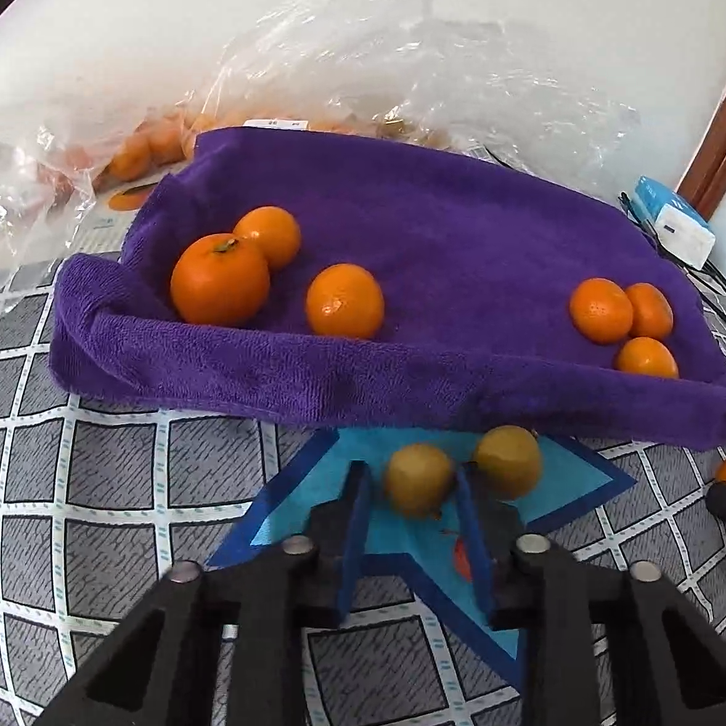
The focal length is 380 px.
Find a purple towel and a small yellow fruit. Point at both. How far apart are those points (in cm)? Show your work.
Purple towel: pixel (419, 256), depth ≈ 20.7 cm
Small yellow fruit: pixel (417, 485), depth ≈ 11.4 cm
Offset in the image plane ≈ 10.1 cm
Depth offset = 20.7 - 11.4 = 9.3 cm
Distance = √(offset in the image plane² + depth offset²) = √(10.1² + 9.3²) = 13.7 cm
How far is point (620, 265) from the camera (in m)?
0.272
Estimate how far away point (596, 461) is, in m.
0.158
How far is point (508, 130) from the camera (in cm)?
30.9
